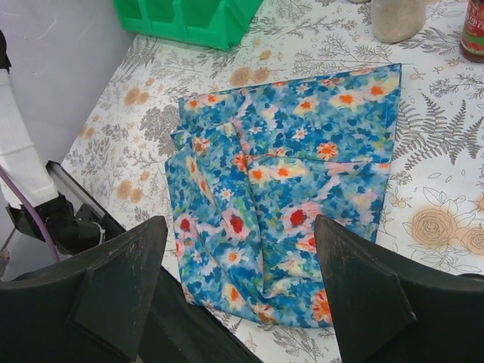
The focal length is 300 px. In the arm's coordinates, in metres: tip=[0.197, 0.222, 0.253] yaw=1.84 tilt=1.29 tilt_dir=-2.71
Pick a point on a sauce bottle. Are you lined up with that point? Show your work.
Sauce bottle: pixel (473, 33)
Spot straight below the gripper: (342, 266)
Gap right in the picture ≈ 0.170 m
Gap up in the picture ≈ 0.223 m
Picture right, in the arm's axes = (cos(yaw), sin(yaw)) = (cos(1.84), sin(1.84)) = (-0.266, 0.964)
Picture up, in the arm's axes = (-sin(yaw), cos(yaw)) = (-0.964, -0.266)
Move = gap right × picture right + gap up × picture up = 0.170 × (-0.266, 0.964) + 0.223 × (-0.964, -0.266) = (-0.260, 0.105) m
Goal = tip + move = (0.197, 0.222) + (-0.260, 0.105) = (-0.063, 0.327) m
Distance to move = √((-0.260)² + 0.105²) = 0.280 m
Lined up (within 0.02 m)? 0.280 ≥ 0.02, so no
